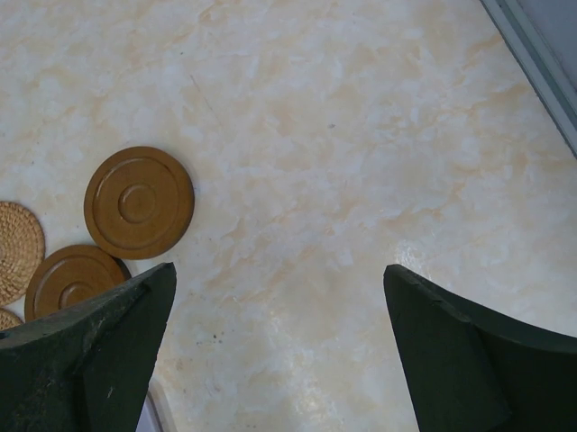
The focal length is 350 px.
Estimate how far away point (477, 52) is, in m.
0.313
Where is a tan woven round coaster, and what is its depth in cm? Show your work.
Position in the image: (21, 229)
Edge pixels: (22, 206), (22, 295)
Span in pixels = 295 - 206 = 89 px
Actual span ≈ 8.9 cm
Distance from the camera = focal length * actual span / span in pixels = 350 * 8.9 / 89 = 35.0 cm
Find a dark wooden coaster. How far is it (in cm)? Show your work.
Position in the image: (139, 200)
Edge pixels: (139, 147), (139, 258)
Span in pixels = 258 - 147 = 111 px
Actual span ≈ 10.7 cm
Distance from the camera = focal length * actual span / span in pixels = 350 * 10.7 / 111 = 33.7 cm
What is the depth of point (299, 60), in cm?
33.7
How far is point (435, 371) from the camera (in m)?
0.100
